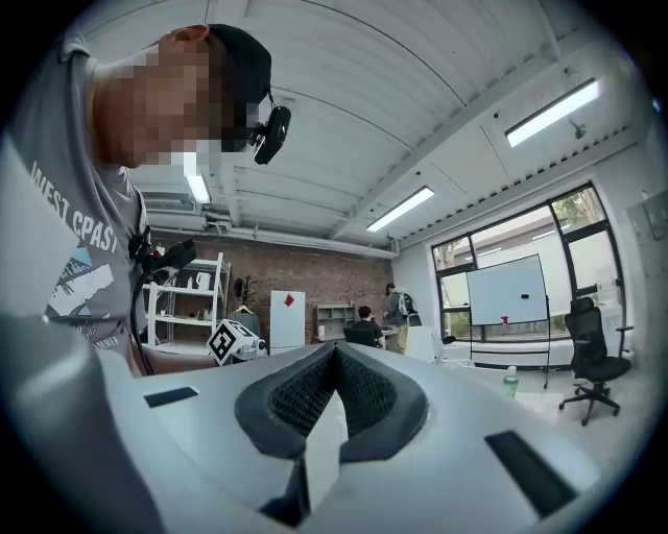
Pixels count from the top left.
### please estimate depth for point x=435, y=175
177 centimeters.

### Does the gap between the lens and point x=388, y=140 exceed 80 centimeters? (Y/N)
Y.

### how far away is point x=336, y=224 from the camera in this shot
316 centimeters.

